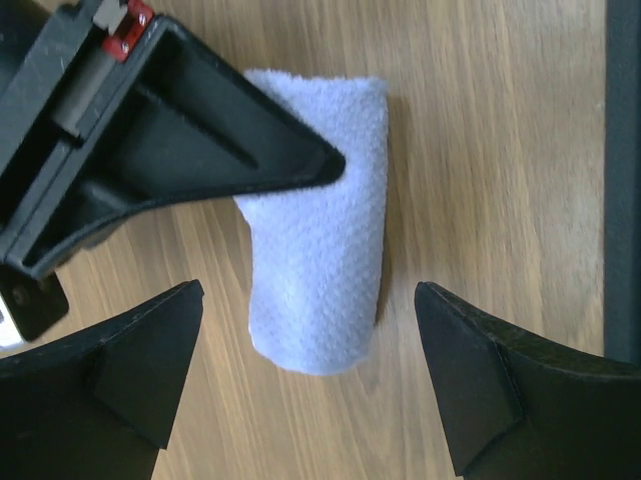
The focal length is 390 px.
Which is closer to the camera if you compare the point at (586, 141) and the point at (59, 331)? Reply in plain English.
Answer: Between the point at (586, 141) and the point at (59, 331), the lens is nearest to the point at (586, 141).
Distance, the point at (25, 123) to the point at (484, 261)? Reply in plain English.
Answer: Measured point to point, the point at (25, 123) and the point at (484, 261) are 0.182 m apart.
Depth reading at the point at (402, 257)? Reply in plain English.
Answer: The z-distance from the camera to the point at (402, 257) is 0.193 m.
Distance between the point at (586, 141) and the point at (398, 174) please
Reply in plain English.
Answer: The direct distance between the point at (586, 141) and the point at (398, 174) works out to 0.076 m.
